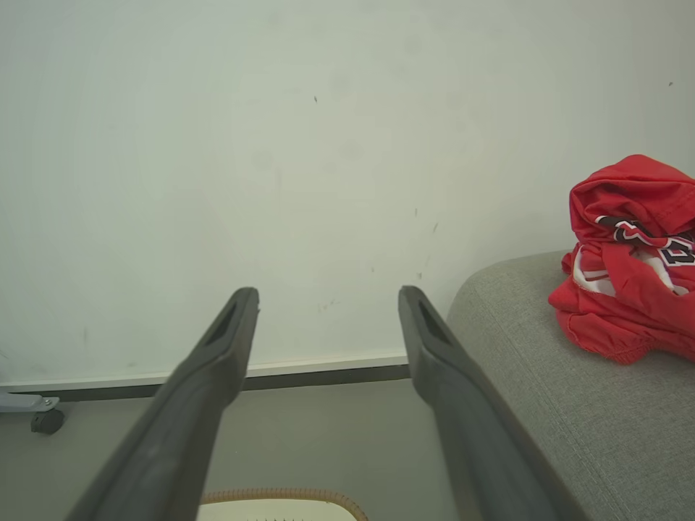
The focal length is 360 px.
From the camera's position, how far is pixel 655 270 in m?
0.266

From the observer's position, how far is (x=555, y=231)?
2.050ft

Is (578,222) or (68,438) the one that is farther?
(68,438)

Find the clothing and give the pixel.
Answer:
(666,263)

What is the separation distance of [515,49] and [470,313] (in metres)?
0.393

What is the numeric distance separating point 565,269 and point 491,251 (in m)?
0.234

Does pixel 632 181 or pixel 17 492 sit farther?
pixel 17 492

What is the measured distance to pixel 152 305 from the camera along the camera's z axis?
0.714m

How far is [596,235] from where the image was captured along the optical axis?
1.067 ft

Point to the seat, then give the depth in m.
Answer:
(600,420), 0.256 m

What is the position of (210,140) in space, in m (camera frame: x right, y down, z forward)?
(-0.229, -0.200, 0.593)

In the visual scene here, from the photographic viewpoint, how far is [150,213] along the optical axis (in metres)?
0.642

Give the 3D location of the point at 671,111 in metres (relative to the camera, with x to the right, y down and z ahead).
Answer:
(0.505, -0.233, 0.544)

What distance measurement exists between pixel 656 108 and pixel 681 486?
1.896 feet

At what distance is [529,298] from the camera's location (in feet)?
1.331

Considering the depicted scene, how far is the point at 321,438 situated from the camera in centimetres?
64.9

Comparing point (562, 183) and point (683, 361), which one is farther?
point (562, 183)

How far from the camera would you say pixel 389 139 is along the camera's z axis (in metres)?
0.582

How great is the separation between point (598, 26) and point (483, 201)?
28.6 centimetres
